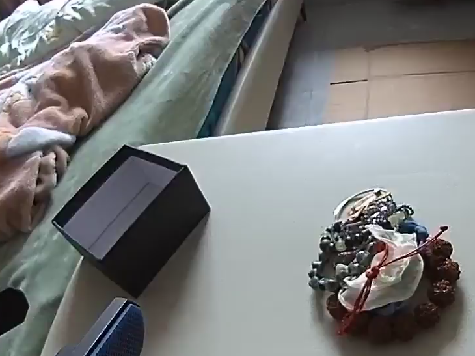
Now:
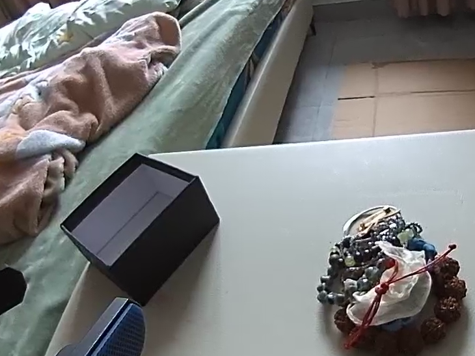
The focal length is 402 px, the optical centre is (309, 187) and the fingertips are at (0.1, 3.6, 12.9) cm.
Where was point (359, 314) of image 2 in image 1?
[350, 299]
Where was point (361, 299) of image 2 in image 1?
[352, 283]
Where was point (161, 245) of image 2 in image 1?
[151, 236]
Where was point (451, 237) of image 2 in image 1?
[443, 219]
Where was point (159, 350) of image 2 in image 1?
[152, 342]
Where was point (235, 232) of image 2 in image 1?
[226, 220]
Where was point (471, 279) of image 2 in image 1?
[463, 262]
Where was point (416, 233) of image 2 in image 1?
[408, 216]
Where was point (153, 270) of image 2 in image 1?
[145, 261]
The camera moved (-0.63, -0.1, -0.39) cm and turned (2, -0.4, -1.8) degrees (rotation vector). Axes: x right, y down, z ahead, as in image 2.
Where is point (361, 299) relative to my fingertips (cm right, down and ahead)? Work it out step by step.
Match in image 1: (352, 283)
Lens distortion: small
Corrected for the turn = (352, 283) rotated by (-2, 0.4, 1.8) degrees = (352, 299)
Disparity in x = 352 - 361 = -9 px, too small to triangulate
Estimated depth: about 25.1 cm
Right of the camera: about 3.3 cm
Down from the camera: about 7.2 cm
From the fingertips = (right, down, depth) - fingertips = (3.3, 7.2, 25.1) - (0.1, 3.6, 12.9) = (3.2, 3.6, 12.2) cm
Would the fingertips close on that exact spot? no
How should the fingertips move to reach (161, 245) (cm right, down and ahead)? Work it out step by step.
Match in image 1: (151, 236)
Lens distortion: too large to triangulate
Estimated depth: about 32.4 cm
Right of the camera: about -12.7 cm
Down from the camera: about 4.9 cm
From the fingertips = (right, down, depth) - fingertips = (-12.7, 4.9, 32.4) - (0.1, 3.6, 12.9) = (-12.8, 1.3, 19.5) cm
Would the fingertips close on that exact spot? no
